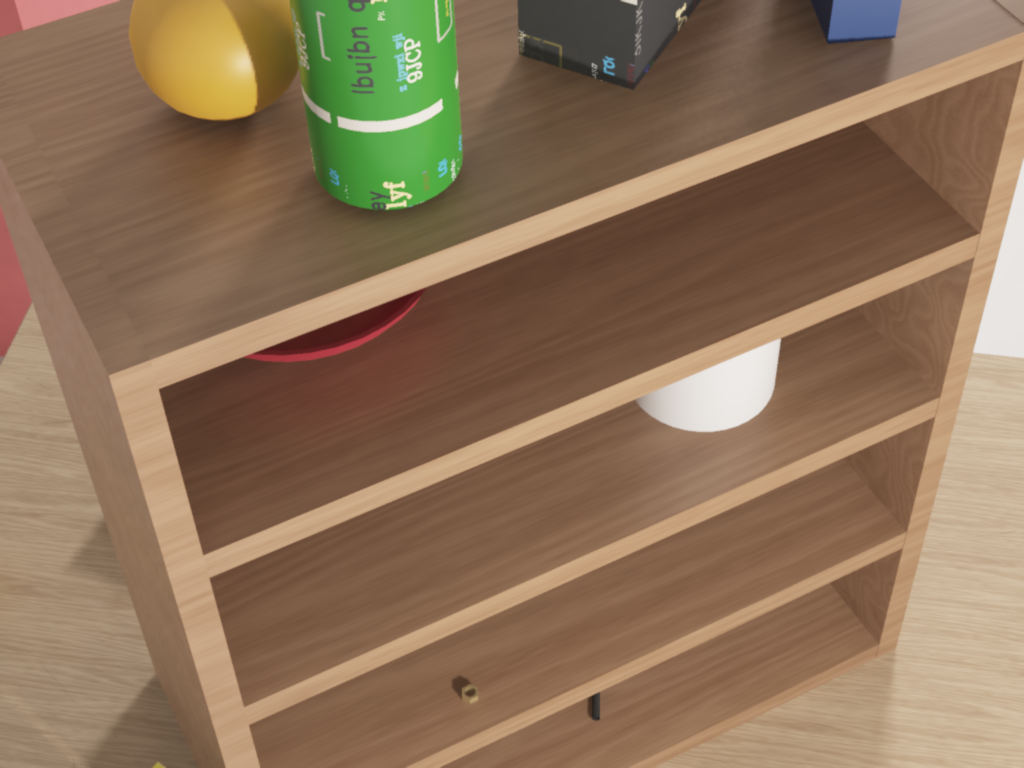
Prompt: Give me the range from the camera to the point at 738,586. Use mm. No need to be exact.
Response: 1093mm

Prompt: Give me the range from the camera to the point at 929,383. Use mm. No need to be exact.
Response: 1023mm

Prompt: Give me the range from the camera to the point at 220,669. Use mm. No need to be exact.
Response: 855mm

